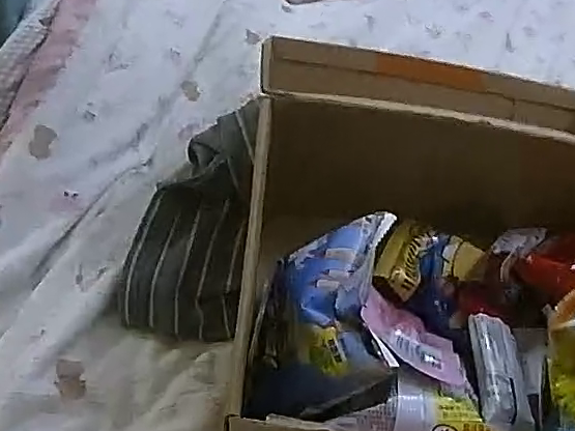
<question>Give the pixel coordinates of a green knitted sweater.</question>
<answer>Green knitted sweater not visible.</answer>
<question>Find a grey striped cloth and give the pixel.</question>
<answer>(191, 246)</answer>
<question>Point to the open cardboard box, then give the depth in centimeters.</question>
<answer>(480, 162), 35.4 cm</answer>
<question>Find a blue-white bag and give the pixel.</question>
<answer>(326, 296)</answer>
